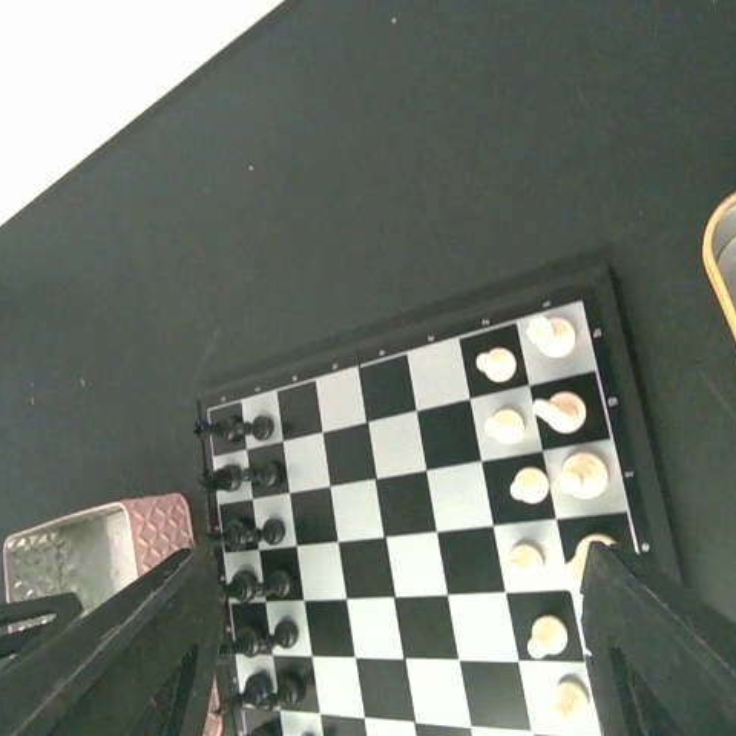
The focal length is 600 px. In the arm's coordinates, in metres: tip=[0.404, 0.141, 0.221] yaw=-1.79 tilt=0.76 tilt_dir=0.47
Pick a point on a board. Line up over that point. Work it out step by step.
Board: at (411, 609)
Spot straight below the gripper: (630, 487)
Offset right in the image ≈ -0.112 m
Offset up in the image ≈ -0.068 m
Image right, in the arm's axes = (cos(yaw), sin(yaw)) = (cos(-1.79), sin(-1.79)) = (-0.217, -0.976)
Image up, in the arm's axes = (-sin(yaw), cos(yaw)) = (0.976, -0.217)
Move = offset right × image right + offset up × image up = -0.112 × (-0.217, -0.976) + (-0.068) × (0.976, -0.217) = (-0.042, 0.124) m
Target = tip + move = (0.404, 0.141) + (-0.042, 0.124) = (0.362, 0.265) m
Distance to move = √((-0.042)² + 0.124²) = 0.131 m
Lined up already (within 0.02 m)? 0.131 ≥ 0.02, so no
